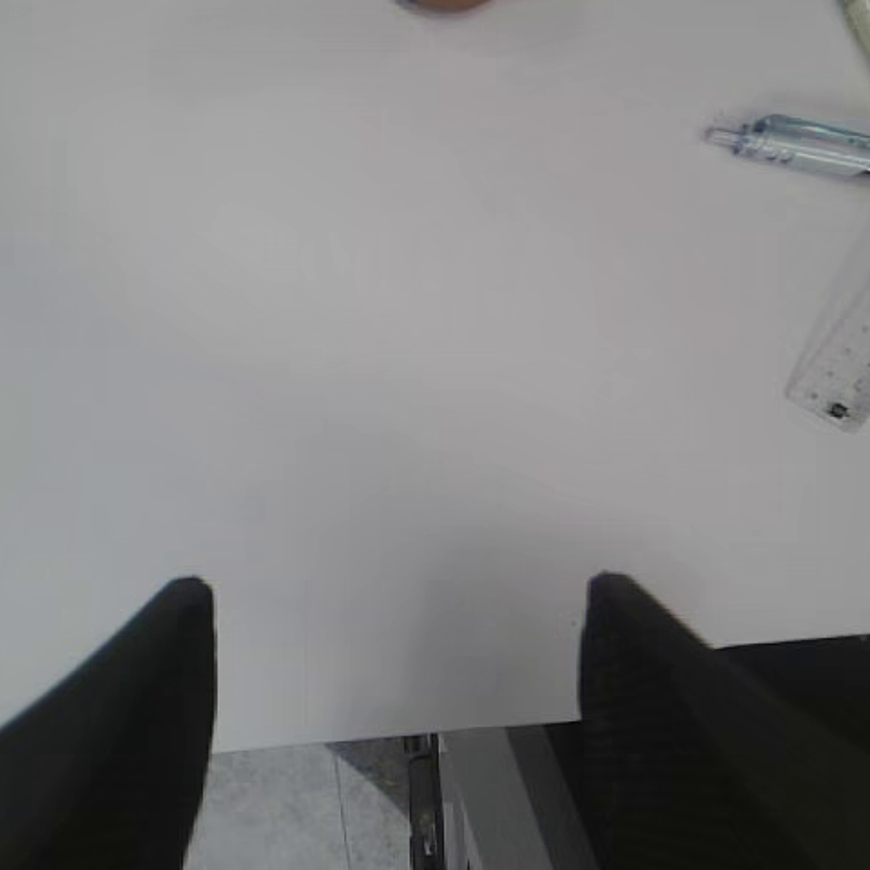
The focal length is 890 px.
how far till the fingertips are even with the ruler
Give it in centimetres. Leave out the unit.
21.9
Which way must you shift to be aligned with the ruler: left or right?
right
